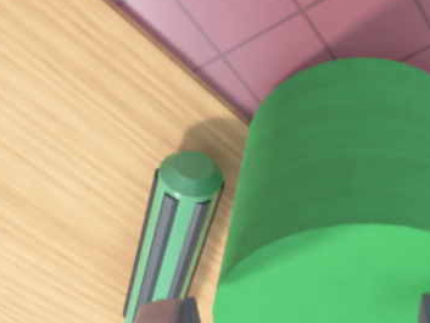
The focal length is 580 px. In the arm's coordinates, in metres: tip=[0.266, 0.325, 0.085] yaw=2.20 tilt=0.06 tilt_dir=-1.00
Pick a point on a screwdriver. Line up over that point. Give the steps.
Screwdriver: pixel (173, 230)
Going straight down, the gripper lands at: (310, 287)
Gap right in the image ≈ -0.037 m
Gap up in the image ≈ -0.026 m (as if seen from straight overhead; perspective puts the point's pixel above the landing spot)
Image right, in the arm's axes = (cos(yaw), sin(yaw)) = (cos(2.20), sin(2.20)) = (-0.589, 0.808)
Image up, in the arm's axes = (-sin(yaw), cos(yaw)) = (-0.808, -0.589)
Move = gap right * image right + gap up * image up = -0.037 * (-0.589, 0.808) + (-0.026) * (-0.808, -0.589) = (0.043, -0.015) m
Target = tip + move = (0.266, 0.325) + (0.043, -0.015) = (0.309, 0.310) m
Length of the move = sqrt(0.043^2 + (-0.015)^2) = 0.046 m
Lined up to begin with (within 0.02 m)? 0.046 >= 0.02, so no
